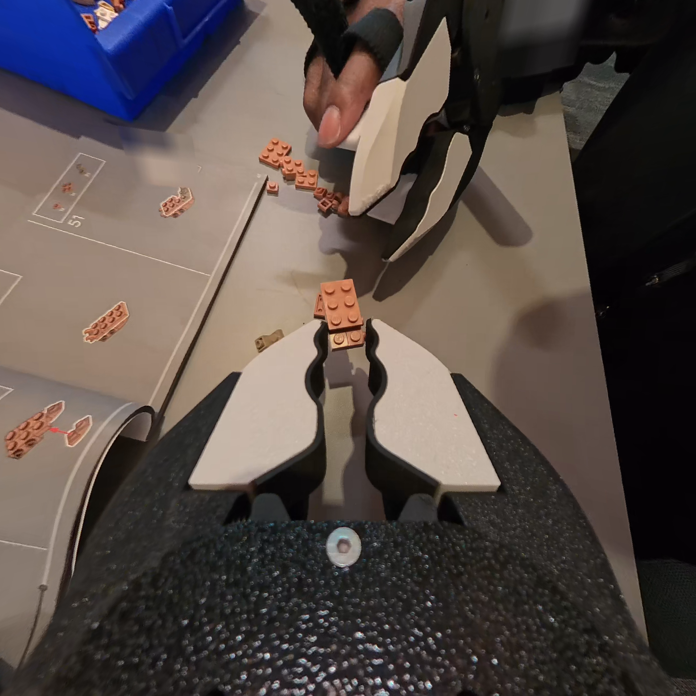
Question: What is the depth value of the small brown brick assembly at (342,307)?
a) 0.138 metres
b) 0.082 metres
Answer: a

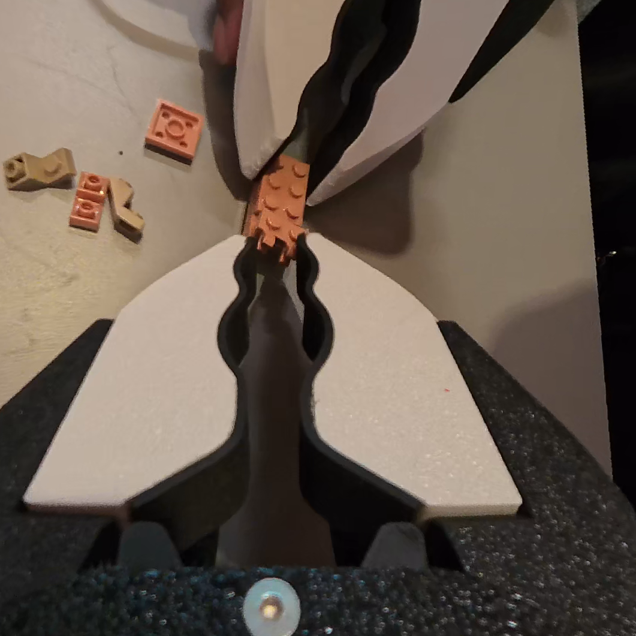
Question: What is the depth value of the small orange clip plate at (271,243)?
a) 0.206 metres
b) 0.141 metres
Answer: b

